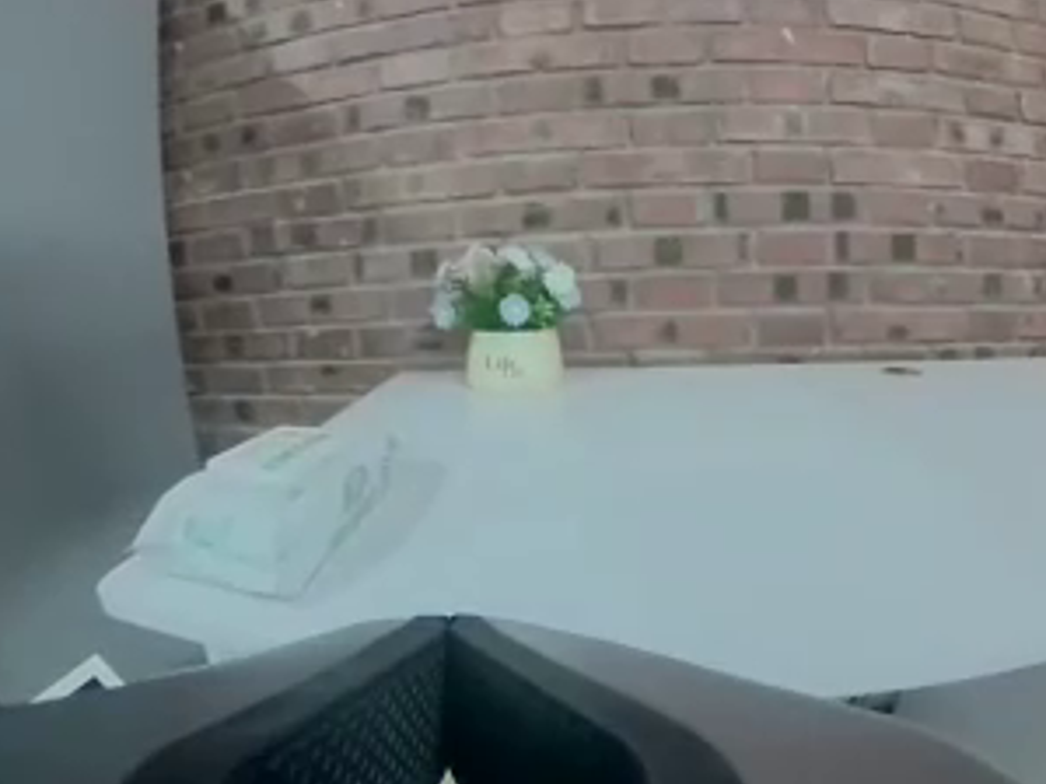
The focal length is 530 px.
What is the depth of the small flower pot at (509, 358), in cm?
67.1
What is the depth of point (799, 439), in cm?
43.5
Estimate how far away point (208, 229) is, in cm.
84.0
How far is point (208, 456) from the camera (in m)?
0.934
